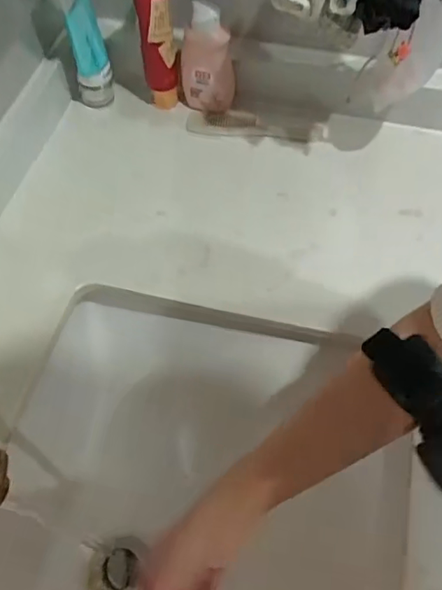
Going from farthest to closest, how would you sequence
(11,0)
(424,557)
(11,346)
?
(11,0)
(11,346)
(424,557)

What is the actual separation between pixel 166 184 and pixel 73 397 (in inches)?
9.35

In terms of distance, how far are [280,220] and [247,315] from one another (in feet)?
0.366

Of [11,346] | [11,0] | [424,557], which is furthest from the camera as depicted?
[11,0]

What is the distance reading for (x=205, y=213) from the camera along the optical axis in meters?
0.527

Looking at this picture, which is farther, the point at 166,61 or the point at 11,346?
the point at 166,61

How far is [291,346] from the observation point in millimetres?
498

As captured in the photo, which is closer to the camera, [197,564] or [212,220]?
[197,564]

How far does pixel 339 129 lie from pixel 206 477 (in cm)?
40.1

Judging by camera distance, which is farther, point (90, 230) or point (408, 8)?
point (90, 230)

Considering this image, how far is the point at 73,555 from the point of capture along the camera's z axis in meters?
0.496

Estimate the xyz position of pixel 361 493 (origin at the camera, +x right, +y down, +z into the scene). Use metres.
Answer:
(0.103, 0.146, 0.394)

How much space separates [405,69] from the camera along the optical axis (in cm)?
45.8

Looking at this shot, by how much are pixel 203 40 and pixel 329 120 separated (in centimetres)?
15.9

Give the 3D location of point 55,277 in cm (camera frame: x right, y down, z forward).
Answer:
(-14.7, -1.5, 48.3)

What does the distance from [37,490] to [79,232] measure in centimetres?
24.0

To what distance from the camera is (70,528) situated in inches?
19.95

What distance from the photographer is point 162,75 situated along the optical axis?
570mm

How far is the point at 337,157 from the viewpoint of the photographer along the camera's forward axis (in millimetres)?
570

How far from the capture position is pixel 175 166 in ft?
1.844

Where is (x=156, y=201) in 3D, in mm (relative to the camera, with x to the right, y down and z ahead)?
(-63, -92, 534)

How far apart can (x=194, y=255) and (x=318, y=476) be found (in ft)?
0.750

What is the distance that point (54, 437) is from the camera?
55.3 centimetres
